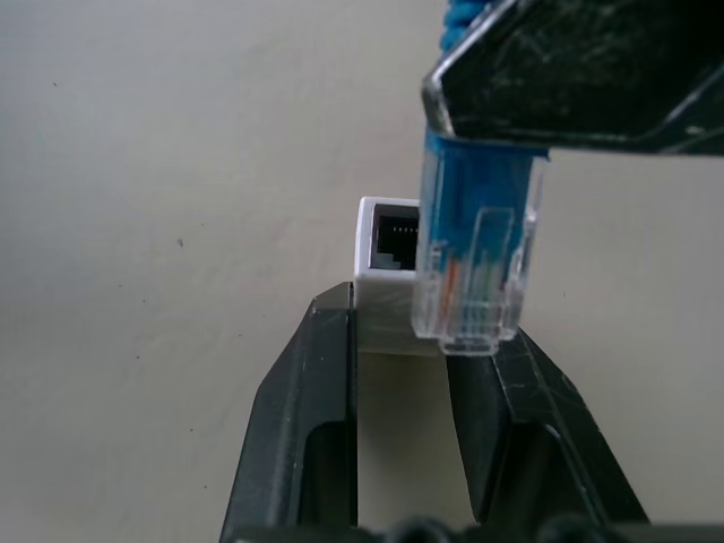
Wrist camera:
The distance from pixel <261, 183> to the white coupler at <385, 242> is 4.9 cm.
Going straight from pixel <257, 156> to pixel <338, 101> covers 3.2 cm.
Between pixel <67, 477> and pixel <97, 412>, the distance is 1.4 cm.
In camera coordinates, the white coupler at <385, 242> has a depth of 8.7 cm.
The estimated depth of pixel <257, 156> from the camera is 12.5 cm.
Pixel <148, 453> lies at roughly 9.5 cm from the camera.
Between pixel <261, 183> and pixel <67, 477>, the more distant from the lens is pixel <261, 183>.
